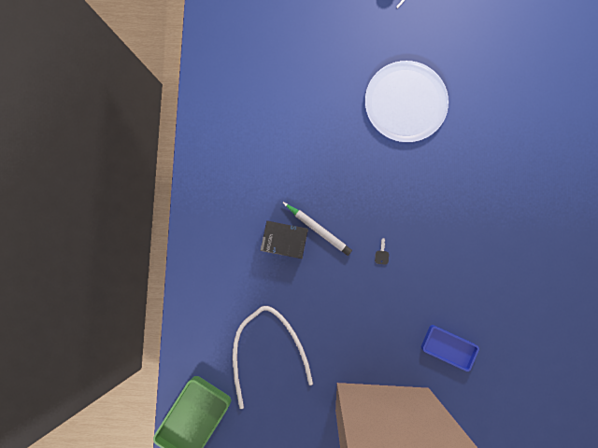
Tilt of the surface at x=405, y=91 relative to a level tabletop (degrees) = 0 deg
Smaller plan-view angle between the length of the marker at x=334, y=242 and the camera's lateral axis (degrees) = 37 deg
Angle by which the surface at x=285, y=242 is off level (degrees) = 0 deg
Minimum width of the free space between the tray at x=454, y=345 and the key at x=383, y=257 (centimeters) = 13 cm
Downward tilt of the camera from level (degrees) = 86 deg
